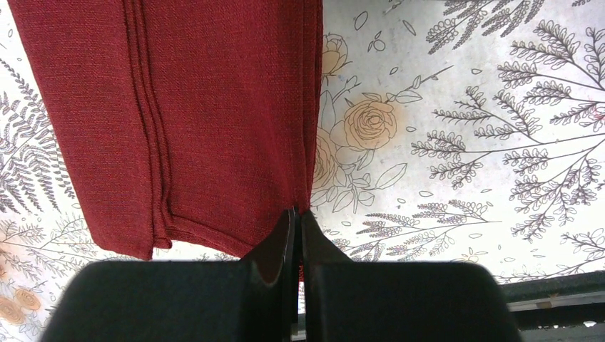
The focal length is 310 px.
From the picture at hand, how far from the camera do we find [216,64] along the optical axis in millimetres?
157

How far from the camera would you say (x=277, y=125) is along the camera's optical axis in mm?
145

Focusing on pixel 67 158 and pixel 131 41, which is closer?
pixel 131 41

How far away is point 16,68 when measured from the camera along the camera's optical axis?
0.631 ft

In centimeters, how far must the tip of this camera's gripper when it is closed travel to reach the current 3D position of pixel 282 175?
2.1

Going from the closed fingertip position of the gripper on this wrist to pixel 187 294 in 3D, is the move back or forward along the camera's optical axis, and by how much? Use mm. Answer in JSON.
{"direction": "back", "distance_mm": 118}

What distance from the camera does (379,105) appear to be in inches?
5.99

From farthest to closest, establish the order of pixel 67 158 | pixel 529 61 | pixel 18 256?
pixel 18 256 > pixel 67 158 > pixel 529 61

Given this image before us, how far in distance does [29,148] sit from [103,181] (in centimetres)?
7.7

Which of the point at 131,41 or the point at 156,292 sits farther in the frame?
the point at 131,41

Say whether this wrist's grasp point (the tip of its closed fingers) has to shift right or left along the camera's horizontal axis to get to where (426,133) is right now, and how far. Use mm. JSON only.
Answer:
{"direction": "right", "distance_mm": 63}

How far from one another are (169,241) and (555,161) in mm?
225

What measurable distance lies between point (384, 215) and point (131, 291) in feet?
0.515

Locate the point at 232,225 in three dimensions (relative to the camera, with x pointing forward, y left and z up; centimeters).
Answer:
(18.9, 4.4, -3.2)

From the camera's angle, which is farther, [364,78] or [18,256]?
[18,256]

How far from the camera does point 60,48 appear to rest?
0.166 metres

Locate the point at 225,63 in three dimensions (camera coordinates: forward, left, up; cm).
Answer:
(15.5, 4.0, 5.6)

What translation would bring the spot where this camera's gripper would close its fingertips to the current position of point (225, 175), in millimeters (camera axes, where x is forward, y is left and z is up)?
(31, 44, 18)

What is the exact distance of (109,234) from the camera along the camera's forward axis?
0.674ft

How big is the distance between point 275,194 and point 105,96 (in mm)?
111

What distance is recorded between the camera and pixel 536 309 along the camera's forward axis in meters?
0.176

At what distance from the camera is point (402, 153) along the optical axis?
159 mm

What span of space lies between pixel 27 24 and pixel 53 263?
199 millimetres

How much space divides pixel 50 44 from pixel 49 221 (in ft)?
0.486

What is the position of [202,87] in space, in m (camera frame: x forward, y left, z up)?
(0.164, 0.054, 0.046)

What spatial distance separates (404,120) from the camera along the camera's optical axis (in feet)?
0.500

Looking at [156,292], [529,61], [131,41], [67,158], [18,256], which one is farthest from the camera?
[18,256]
